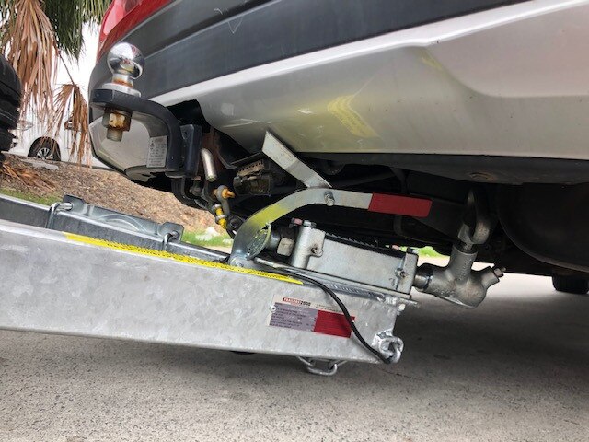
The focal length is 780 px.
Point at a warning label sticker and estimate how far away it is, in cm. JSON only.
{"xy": [308, 317], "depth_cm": 101.4}
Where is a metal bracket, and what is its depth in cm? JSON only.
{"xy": [284, 209], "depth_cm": 108.0}
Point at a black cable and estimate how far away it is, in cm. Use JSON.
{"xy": [342, 311], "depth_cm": 103.5}
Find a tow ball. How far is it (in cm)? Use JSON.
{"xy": [123, 83], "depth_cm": 100.3}
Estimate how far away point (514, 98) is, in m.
0.829
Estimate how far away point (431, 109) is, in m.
0.881
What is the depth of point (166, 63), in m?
1.106
